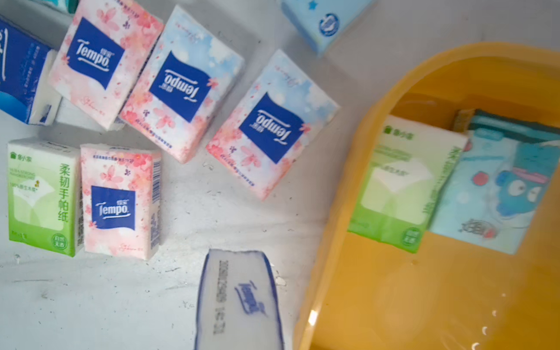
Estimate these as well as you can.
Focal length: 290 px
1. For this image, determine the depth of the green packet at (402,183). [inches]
7.4
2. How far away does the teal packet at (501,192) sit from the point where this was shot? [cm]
19.4
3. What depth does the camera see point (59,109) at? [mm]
203
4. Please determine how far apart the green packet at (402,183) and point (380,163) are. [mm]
18
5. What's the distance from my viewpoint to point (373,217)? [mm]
193
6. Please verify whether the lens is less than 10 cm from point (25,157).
no
